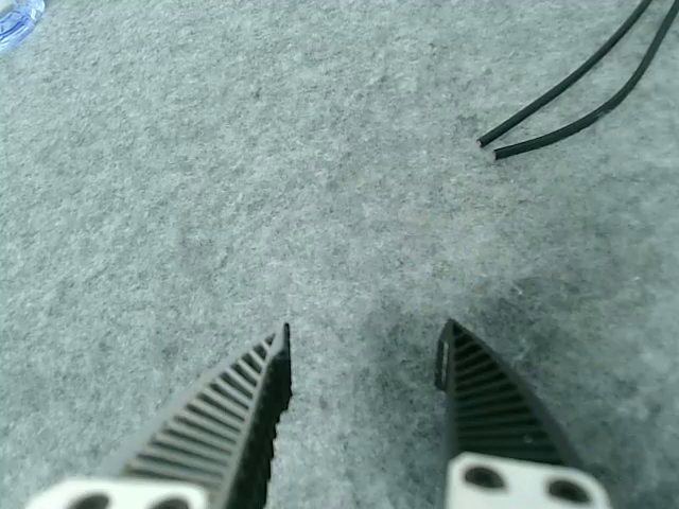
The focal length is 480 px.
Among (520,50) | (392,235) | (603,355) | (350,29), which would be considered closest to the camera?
(603,355)

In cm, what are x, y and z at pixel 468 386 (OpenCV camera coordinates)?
(2.7, 2.7, 9.9)

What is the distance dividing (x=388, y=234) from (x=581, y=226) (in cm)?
7.1

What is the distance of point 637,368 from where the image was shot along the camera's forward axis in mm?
151

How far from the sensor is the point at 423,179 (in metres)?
0.20

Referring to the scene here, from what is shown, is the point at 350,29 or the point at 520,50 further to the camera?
the point at 350,29

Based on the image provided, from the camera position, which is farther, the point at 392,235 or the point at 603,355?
the point at 392,235

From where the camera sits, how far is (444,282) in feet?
0.59

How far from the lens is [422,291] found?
0.18 m

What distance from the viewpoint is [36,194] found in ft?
0.88

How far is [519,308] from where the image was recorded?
0.17 meters

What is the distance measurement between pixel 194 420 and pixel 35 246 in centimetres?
20.9

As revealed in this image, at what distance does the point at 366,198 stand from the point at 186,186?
0.307 ft

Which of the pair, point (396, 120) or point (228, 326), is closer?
point (228, 326)

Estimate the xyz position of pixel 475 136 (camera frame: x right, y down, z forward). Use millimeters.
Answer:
(59, -51, 205)

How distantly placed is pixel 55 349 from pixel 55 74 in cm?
19.6

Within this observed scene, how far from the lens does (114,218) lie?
0.24 meters

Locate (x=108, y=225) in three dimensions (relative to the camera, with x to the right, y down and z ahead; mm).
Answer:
(-115, -15, 241)

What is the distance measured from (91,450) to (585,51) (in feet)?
0.87

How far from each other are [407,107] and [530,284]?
0.330 feet

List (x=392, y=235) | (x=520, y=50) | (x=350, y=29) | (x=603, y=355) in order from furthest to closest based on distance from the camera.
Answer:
(x=350, y=29) > (x=520, y=50) > (x=392, y=235) > (x=603, y=355)

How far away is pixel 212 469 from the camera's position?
80 millimetres

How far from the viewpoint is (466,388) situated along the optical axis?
0.10 metres
